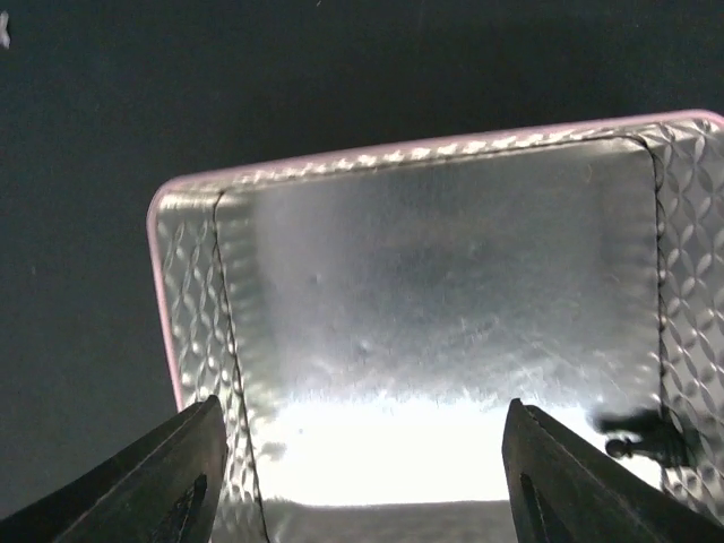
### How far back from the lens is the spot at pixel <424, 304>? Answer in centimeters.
About 17.9 cm from the camera.

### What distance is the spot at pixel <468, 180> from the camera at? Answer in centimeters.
Roughly 17.2 cm from the viewpoint.

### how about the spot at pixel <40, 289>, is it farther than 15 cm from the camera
Yes.

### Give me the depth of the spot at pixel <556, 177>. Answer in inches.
Roughly 6.6 in.

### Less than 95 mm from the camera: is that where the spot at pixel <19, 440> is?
No.

